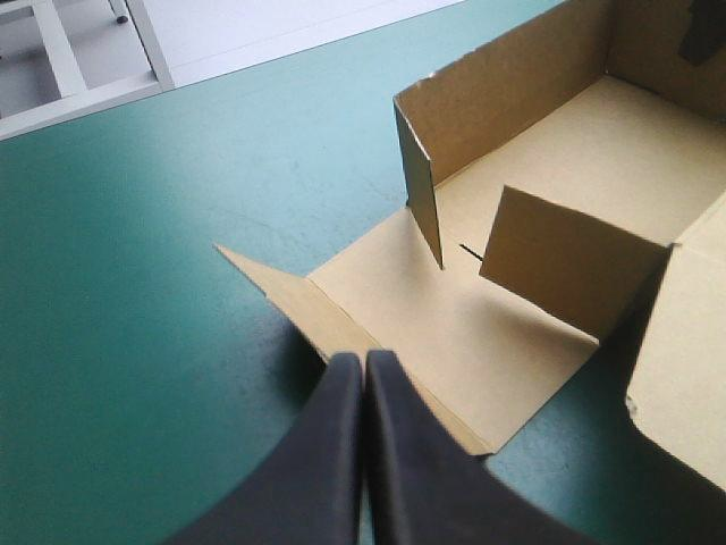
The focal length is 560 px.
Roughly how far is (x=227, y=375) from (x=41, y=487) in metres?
0.119

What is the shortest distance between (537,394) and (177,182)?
1.156 ft

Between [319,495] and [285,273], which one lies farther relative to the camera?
[285,273]

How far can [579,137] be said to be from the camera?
489mm

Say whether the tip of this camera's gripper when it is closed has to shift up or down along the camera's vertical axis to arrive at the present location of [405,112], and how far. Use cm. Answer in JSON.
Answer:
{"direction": "up", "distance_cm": 12.5}

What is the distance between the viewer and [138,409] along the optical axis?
1.173 ft

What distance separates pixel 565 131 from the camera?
49.7 centimetres

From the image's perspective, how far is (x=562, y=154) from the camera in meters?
0.479

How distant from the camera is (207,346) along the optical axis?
1.270 ft

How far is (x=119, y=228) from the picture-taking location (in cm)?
47.3

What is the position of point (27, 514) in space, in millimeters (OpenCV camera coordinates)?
(-185, 151, 316)

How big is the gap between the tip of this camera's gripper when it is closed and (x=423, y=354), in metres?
0.254

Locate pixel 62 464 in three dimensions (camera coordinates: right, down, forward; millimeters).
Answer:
(-175, 131, 335)

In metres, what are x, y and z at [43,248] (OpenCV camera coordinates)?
(-0.257, 0.003, 0.463)

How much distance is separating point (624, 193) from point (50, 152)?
523 mm

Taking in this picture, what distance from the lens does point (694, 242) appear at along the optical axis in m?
0.277

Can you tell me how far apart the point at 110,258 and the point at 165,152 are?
13.6cm

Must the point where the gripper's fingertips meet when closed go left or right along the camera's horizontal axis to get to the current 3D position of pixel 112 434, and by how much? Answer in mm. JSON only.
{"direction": "left", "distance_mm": 152}

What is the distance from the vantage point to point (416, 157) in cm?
36.4

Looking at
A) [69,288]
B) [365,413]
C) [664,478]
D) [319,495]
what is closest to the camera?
[319,495]

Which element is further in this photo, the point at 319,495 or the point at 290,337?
the point at 290,337

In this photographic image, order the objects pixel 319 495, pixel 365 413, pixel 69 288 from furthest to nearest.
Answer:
pixel 69 288 > pixel 365 413 > pixel 319 495

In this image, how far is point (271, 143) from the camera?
54.2cm

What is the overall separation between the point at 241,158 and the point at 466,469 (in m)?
0.485

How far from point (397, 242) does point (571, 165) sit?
162mm

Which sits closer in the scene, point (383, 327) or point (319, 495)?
point (319, 495)

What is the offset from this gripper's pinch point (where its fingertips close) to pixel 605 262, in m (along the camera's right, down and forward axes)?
(0.134, -0.021, 0.190)
